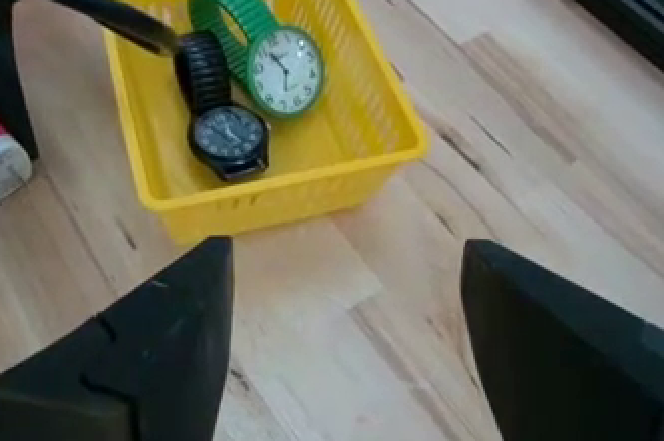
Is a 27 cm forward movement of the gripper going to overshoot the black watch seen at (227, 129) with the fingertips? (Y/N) Y
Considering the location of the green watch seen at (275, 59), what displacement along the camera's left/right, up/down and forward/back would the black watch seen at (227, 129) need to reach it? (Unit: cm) Right 2 cm, then up 3 cm, then forward 1 cm
